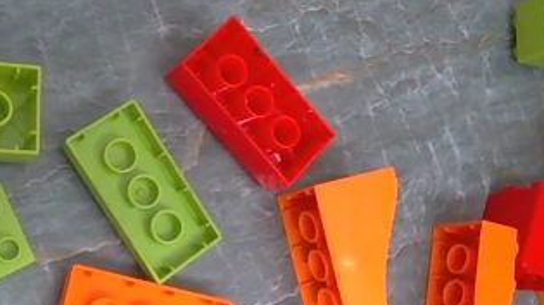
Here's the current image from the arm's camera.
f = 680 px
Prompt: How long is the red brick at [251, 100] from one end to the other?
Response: About 6.4 cm.

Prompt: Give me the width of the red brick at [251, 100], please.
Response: Probably around 3.7 cm.

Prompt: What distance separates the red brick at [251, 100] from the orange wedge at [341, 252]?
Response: It's about 6.9 cm.

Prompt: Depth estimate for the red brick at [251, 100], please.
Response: 27.1 cm from the camera.

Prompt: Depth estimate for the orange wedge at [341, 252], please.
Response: It's 25.9 cm away.

